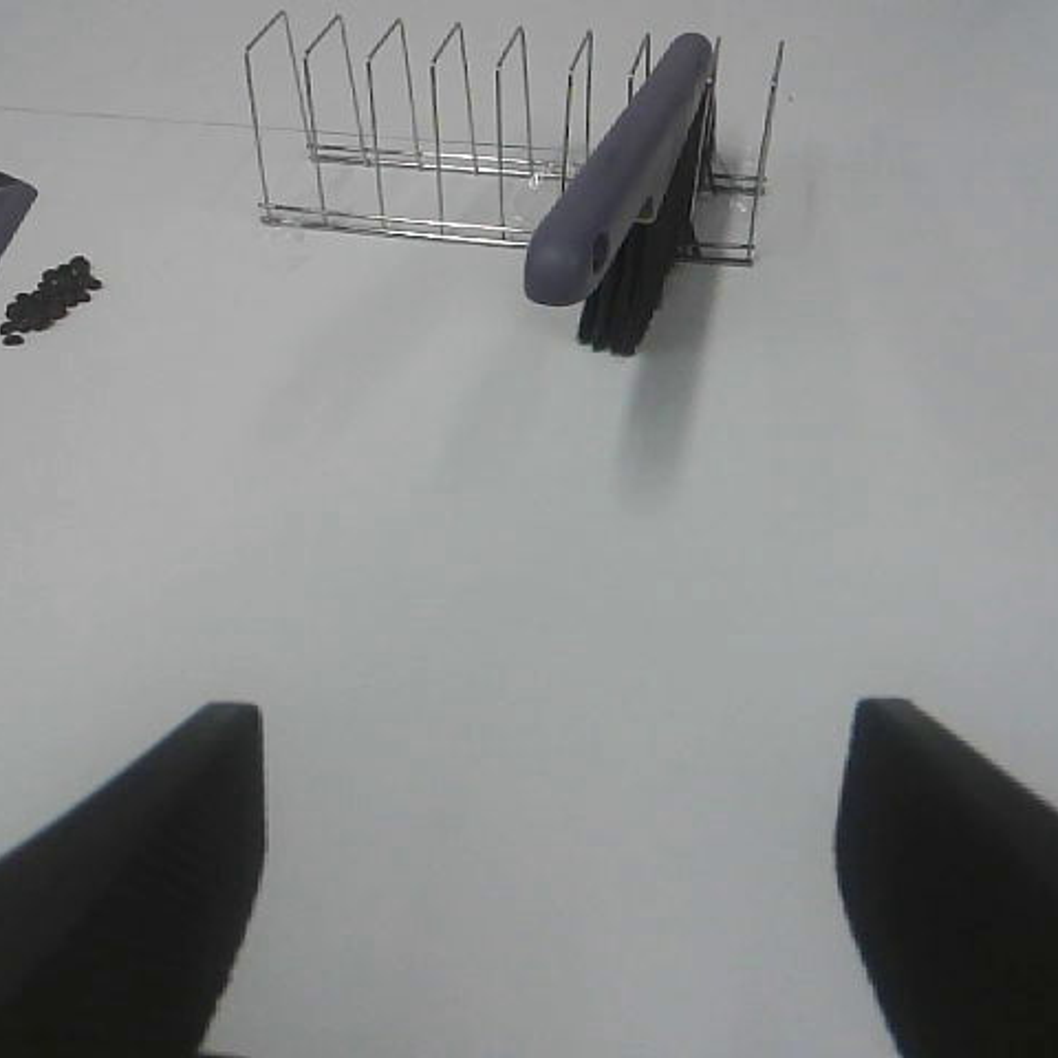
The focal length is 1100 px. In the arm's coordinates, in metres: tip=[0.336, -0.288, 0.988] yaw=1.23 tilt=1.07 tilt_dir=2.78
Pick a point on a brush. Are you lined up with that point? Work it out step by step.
Brush: pixel (618, 188)
Going straight down, the gripper lands: below the picture
Gap right in the picture ≈ 0.039 m
Gap up in the picture ≈ 0.338 m
Picture right, in the arm's axes = (cos(yaw), sin(yaw)) = (cos(1.23), sin(1.23)) = (0.334, 0.942)
Picture up, in the arm's axes = (-sin(yaw), cos(yaw)) = (-0.942, 0.334)
Move = gap right × picture right + gap up × picture up = 0.039 × (0.334, 0.942) + 0.338 × (-0.942, 0.334) = (-0.305, 0.150) m
Target = tip + move = (0.336, -0.288) + (-0.305, 0.150) = (0.031, -0.138) m
Length of the move = √((-0.305)² + 0.150²) = 0.340 m
Lined up (within 0.02 m)? 0.340 ≥ 0.02, so no
